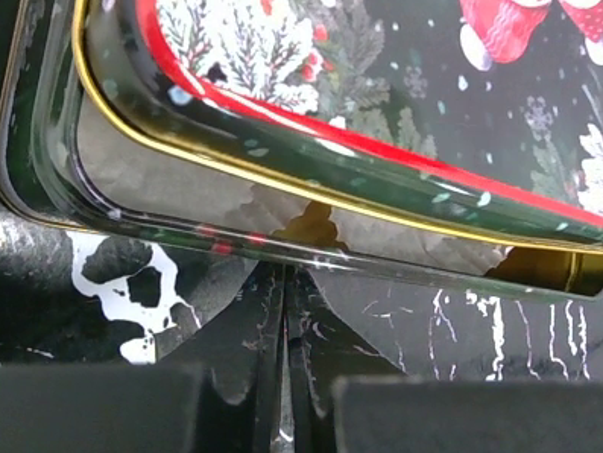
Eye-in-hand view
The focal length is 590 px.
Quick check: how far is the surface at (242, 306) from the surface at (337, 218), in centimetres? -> Around 3.1 centimetres, point to point.
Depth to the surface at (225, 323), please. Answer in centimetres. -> About 10.3 centimetres.
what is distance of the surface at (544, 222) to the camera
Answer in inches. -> I'd estimate 5.3 inches.
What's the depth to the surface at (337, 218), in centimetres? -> It's about 12.9 centimetres away.
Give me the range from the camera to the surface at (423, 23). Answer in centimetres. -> Depth: 11.1 centimetres.
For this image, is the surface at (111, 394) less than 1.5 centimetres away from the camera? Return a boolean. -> false
